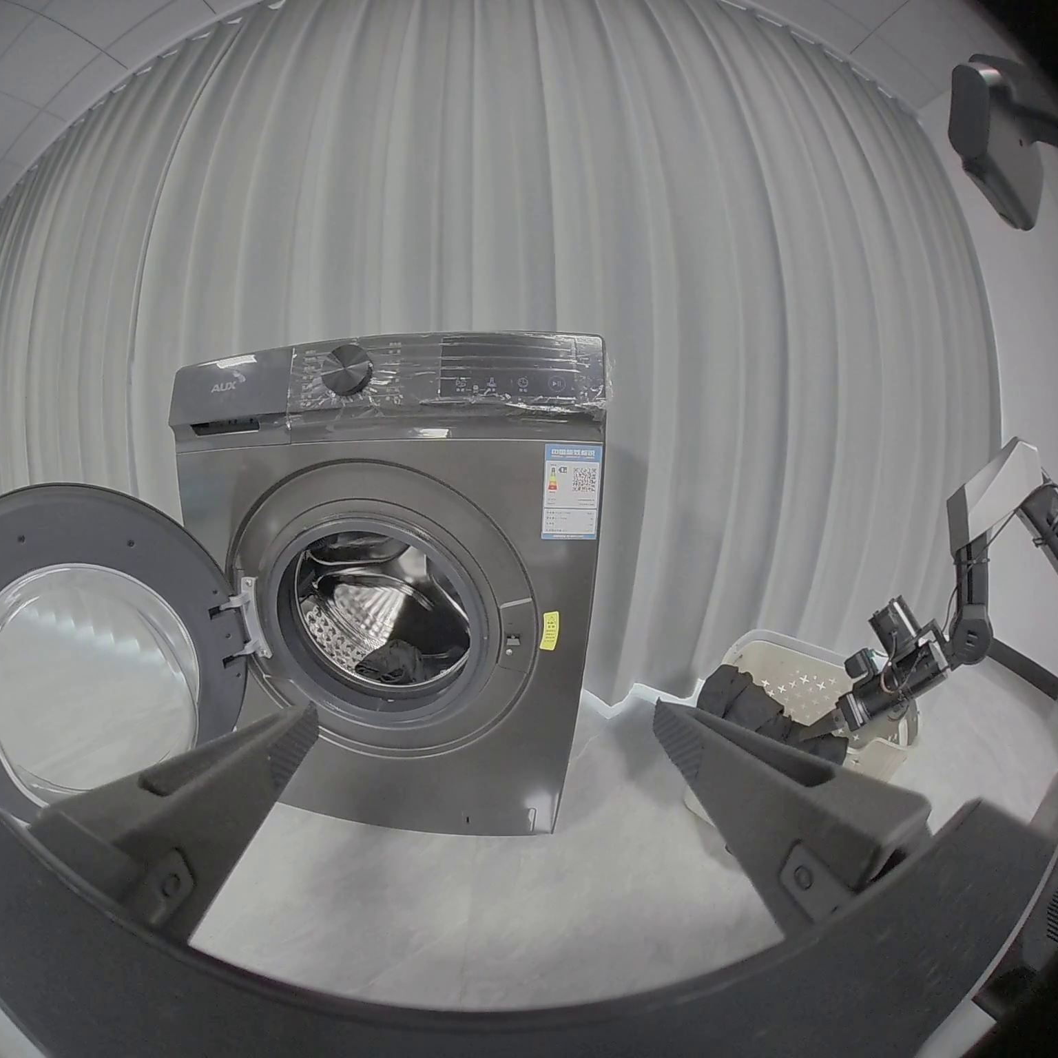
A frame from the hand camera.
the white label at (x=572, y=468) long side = 110 millimetres
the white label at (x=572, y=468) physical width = 67 millimetres
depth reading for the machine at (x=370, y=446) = 402 millimetres
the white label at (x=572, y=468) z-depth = 397 millimetres
